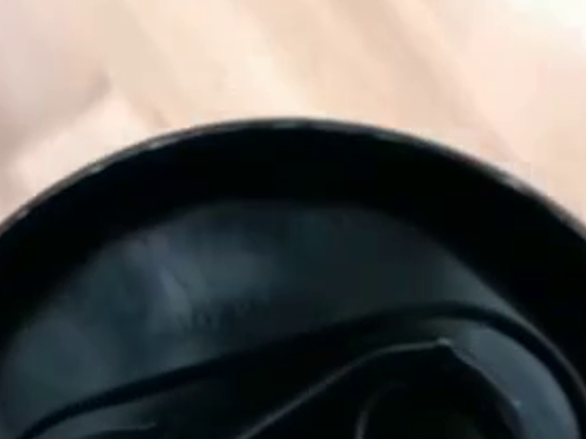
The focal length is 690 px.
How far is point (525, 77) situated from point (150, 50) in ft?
0.404

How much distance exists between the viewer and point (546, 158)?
0.776 feet

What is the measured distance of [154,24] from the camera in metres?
0.228

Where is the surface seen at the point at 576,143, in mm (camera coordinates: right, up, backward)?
(90, 24, -239)

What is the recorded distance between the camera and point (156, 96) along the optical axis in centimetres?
22.3

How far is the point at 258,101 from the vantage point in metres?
0.227

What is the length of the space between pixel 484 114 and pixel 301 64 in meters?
0.061

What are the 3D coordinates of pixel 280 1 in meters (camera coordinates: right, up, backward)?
(-0.005, 0.072, -0.236)

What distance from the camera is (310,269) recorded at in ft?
0.309

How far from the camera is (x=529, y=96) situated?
0.241 meters

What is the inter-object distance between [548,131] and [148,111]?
13.0cm

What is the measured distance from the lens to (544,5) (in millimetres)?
249

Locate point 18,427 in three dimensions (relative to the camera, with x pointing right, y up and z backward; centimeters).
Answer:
(-3.3, -2.5, -7.8)

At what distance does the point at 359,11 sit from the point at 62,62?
0.099 metres

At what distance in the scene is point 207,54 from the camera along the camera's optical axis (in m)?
0.228

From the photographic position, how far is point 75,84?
0.220 m
